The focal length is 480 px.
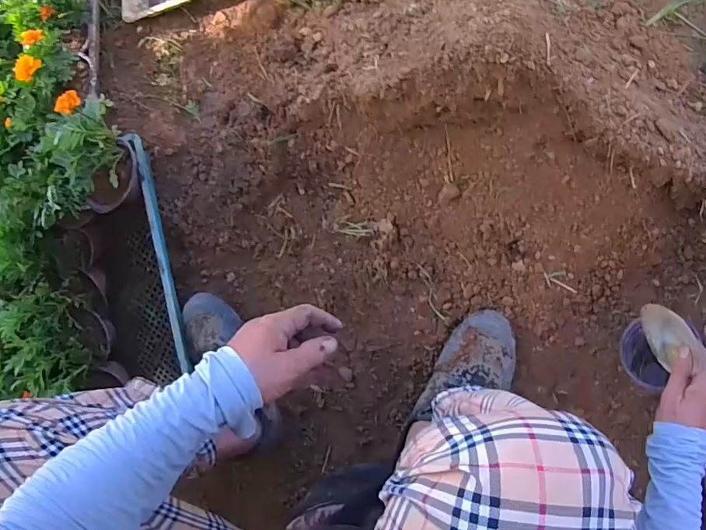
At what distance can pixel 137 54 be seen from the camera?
697mm

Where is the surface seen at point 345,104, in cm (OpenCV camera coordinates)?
(-0.8, -19.0, 54.7)

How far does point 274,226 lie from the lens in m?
0.65

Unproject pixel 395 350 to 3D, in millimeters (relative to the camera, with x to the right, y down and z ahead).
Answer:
(56, 112, 628)

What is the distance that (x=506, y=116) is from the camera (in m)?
0.50

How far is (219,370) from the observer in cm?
34.5

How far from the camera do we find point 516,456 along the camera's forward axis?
0.20m

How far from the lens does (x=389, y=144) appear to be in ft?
1.86

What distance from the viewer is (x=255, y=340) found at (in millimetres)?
369

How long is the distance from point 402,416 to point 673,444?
366mm

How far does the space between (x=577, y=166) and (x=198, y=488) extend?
28.76 inches

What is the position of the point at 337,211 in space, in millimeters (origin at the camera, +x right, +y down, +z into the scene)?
(-20, -70, 631)

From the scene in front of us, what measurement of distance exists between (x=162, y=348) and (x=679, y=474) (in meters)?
0.69

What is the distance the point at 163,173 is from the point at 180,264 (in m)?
0.15

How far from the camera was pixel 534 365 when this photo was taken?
585 millimetres

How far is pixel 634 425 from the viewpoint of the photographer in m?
0.56
